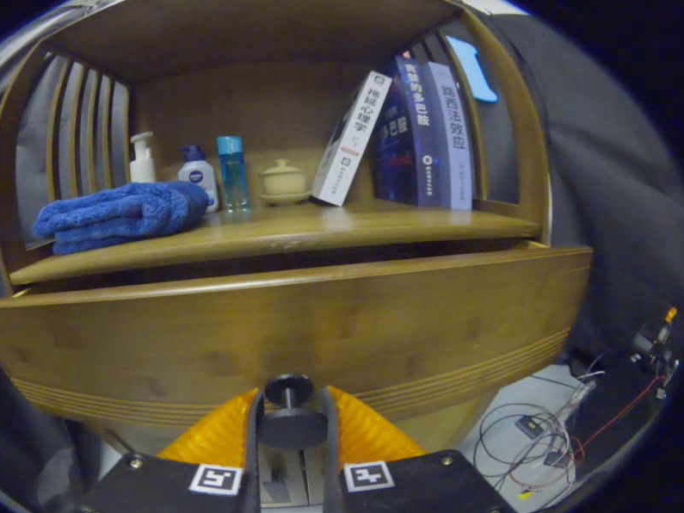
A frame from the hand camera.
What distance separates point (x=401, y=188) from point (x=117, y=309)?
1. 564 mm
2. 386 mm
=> 2
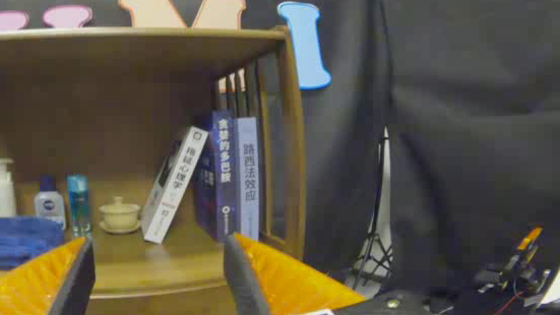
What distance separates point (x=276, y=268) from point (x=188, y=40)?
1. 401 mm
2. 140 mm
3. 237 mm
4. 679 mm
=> 1
